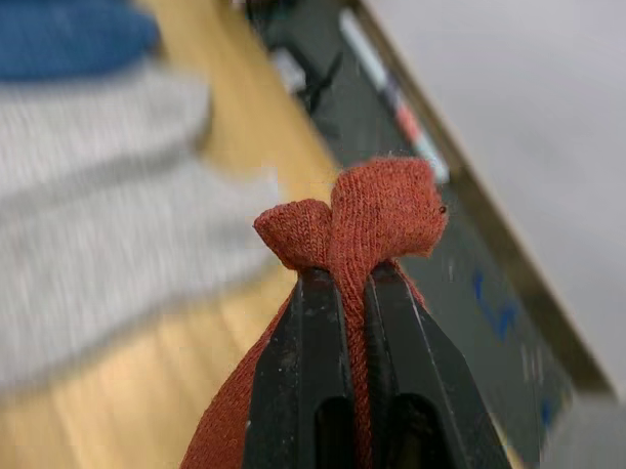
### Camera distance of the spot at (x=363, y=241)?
8.5 centimeters

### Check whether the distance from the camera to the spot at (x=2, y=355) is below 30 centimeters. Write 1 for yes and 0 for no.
1

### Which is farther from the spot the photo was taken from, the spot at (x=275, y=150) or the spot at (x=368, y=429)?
the spot at (x=275, y=150)

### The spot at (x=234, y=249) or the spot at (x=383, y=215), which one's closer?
the spot at (x=383, y=215)

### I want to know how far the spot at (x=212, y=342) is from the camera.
20.5 centimeters

